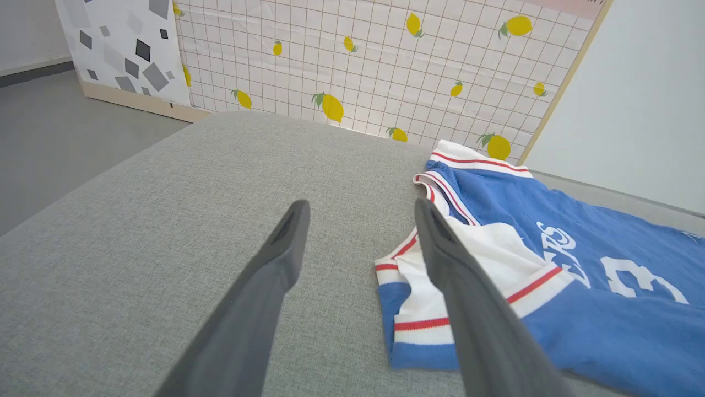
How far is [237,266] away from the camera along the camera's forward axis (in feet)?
0.675

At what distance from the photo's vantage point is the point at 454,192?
0.998 feet

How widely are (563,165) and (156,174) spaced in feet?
4.339

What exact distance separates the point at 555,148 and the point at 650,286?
3.196ft

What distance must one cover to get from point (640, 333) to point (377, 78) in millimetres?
819

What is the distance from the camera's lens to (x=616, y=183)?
107.0 cm

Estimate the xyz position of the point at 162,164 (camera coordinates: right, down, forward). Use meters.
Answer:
(-0.218, -0.029, 0.304)

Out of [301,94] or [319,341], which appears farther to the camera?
[301,94]

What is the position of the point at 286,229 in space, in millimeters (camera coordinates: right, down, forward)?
(-22, 13, 90)

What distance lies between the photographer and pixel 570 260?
250 mm

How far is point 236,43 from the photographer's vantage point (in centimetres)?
86.8

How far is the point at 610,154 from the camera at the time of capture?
1.007 m

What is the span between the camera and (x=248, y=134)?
38.3 cm

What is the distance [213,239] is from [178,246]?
26mm

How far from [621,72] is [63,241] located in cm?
137.4

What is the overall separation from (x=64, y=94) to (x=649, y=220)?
197.0 cm

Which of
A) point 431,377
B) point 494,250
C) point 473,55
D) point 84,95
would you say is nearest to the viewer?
point 431,377

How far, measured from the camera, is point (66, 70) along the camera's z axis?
1.332 meters

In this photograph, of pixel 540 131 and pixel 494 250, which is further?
pixel 540 131

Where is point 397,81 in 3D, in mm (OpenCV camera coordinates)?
(144, -340, 845)

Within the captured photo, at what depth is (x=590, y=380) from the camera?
17.1 cm

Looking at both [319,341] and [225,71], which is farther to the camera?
[225,71]

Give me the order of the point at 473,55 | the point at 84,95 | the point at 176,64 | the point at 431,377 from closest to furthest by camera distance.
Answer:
the point at 431,377
the point at 473,55
the point at 176,64
the point at 84,95
